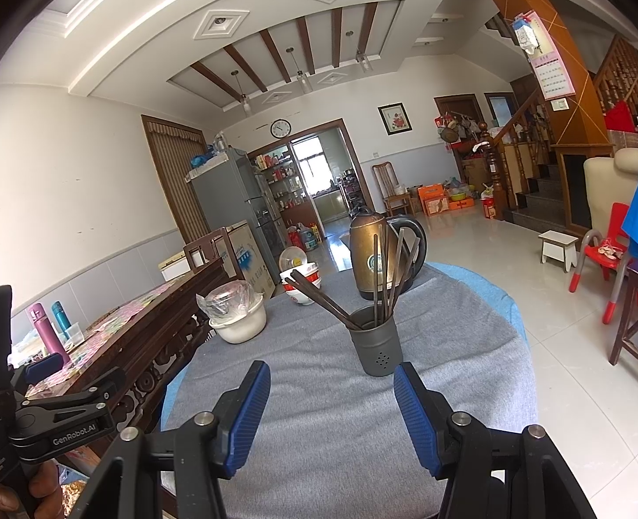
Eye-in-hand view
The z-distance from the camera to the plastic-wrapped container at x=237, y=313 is 708 mm.
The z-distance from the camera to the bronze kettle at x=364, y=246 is 669 mm.
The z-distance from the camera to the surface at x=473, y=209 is 3562 mm.
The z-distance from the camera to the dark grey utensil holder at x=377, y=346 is 400 mm.
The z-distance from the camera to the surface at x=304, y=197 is 4914 mm.
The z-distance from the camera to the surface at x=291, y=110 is 4361 mm.
